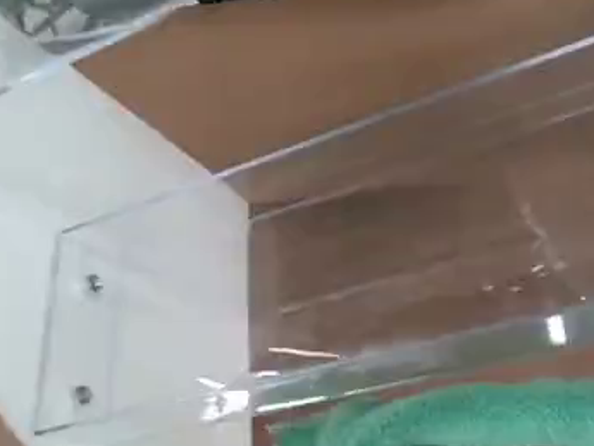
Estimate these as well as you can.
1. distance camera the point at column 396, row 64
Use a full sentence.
Looking through the camera, the point at column 396, row 64 is about 38.0 cm away.
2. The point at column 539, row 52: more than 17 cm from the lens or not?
yes
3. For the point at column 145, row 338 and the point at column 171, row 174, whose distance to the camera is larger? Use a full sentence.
Checking the point at column 145, row 338 against the point at column 171, row 174, the farther from the camera turns out to be the point at column 171, row 174.
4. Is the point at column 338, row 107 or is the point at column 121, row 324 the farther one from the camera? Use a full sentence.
Between the point at column 338, row 107 and the point at column 121, row 324, the more distant from the lens is the point at column 338, row 107.
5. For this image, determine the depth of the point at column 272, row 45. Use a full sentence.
The distance from the camera to the point at column 272, row 45 is 44.3 cm.
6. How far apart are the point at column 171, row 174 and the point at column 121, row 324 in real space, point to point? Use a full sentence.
The direct distance between the point at column 171, row 174 and the point at column 121, row 324 works out to 8.9 cm.
